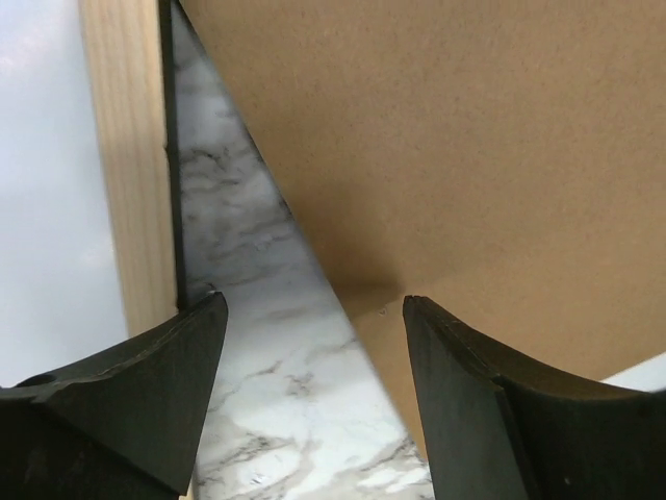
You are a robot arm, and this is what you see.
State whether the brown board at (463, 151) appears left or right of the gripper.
right

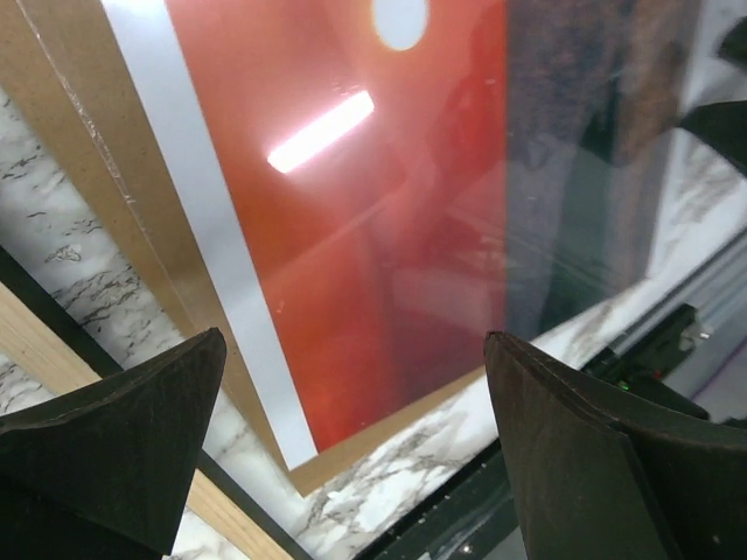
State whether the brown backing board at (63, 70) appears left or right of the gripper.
left

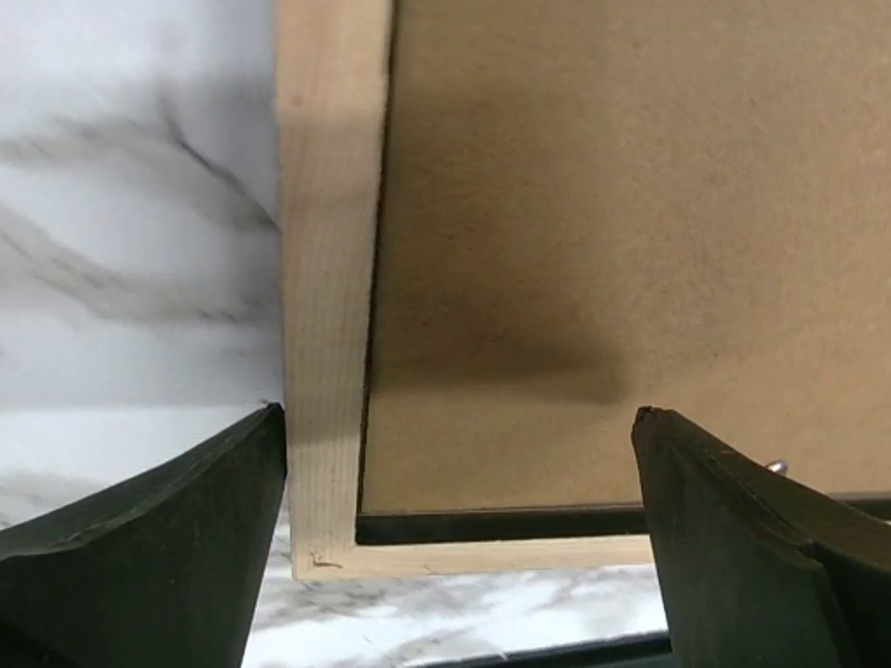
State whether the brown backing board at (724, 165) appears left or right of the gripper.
right

